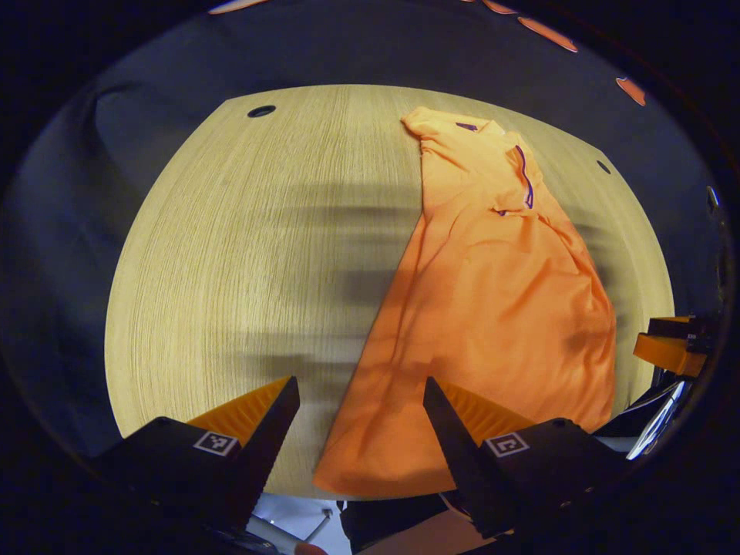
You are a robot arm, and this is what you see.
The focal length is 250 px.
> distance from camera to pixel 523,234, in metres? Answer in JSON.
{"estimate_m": 0.249}
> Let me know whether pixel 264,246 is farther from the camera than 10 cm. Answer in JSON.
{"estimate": true}
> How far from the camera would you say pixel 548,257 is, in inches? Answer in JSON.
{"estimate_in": 9.3}
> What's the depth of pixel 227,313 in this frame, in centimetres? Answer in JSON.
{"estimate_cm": 20.9}
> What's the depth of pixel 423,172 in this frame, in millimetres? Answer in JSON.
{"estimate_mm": 282}
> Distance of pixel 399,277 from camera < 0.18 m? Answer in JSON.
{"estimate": false}
